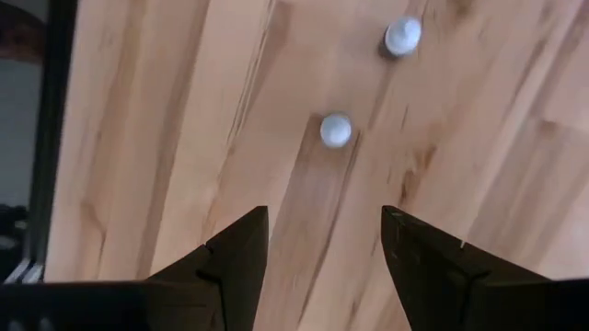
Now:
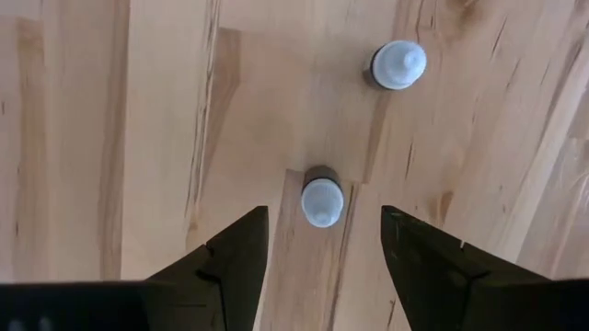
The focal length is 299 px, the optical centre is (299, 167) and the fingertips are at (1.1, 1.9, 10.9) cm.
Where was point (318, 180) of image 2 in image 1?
[335, 115]
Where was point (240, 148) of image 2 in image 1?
[278, 93]
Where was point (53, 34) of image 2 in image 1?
out of view
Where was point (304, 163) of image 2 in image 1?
[325, 109]
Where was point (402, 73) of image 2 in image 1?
[403, 37]
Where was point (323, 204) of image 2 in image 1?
[335, 131]
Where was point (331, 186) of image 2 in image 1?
[344, 118]
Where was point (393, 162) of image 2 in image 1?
[393, 116]
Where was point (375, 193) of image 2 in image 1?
[376, 139]
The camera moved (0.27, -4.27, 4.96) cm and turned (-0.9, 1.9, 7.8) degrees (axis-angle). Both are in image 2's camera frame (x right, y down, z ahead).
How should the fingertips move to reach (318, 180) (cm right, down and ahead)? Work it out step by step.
Same point in image 1: (335, 115)
Lens distortion: small
Corrected for the turn = (335, 115) rotated by (0.9, -1.9, -7.8) degrees = (317, 107)
Disparity in y = 107 − 180 = -73 px
Pixels from centre = 107 − 167 = -60 px
Depth = (focal length × move down − pixels from centre × move ahead) ÷ disparity = (299 × (-4.27) − (-60) × 4.96) ÷ (-73) = (-1276.73 − (-297.6)) ÷ (-73) = -979.13 ÷ (-73) = 13.4 cm
Right of the camera = (x − centre x) × depth ÷ focal length = (318 − 299) × 13.4 ÷ 299 = 0.9 cm
Down from the camera = (y − centre y) × depth ÷ focal length = (180 − 167) × 13.4 ÷ 299 = 0.6 cm
Offset = (right, down, depth) − fingertips = (0.9, 0.6, 13.4) − (1.1, 1.9, 10.9) = (-0.2, -1.3, 2.5) cm
Between the fingers? no
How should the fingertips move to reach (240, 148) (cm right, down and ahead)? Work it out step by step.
Same point in image 1: (278, 93)
Lens distortion: small
Corrected for the turn = (278, 93) rotated by (0.9, -1.9, -7.8) degrees = (258, 92)
Disparity in y = 92 − 148 = -56 px
Pixels from centre = 92 − 167 = -75 px
Depth = (focal length × move down − pixels from centre × move ahead) ÷ disparity = (299 × (-4.27) − (-75) × 4.96) ÷ (-56) = (-1276.73 − (-372)) ÷ (-56) = -904.73 ÷ (-56) = 16.2 cm
Right of the camera = (x − centre x) × depth ÷ focal length = (240 − 299) × 16.2 ÷ 299 = -3.2 cm
Down from the camera = (y − centre y) × depth ÷ focal length = (148 − 167) × 16.2 ÷ 299 = -1.0 cm
Offset = (right, down, depth) − fingertips = (-3.2, -1.0, 16.2) − (1.1, 1.9, 10.9) = (-4.3, -2.9, 5.3) cm
Between the fingers? no
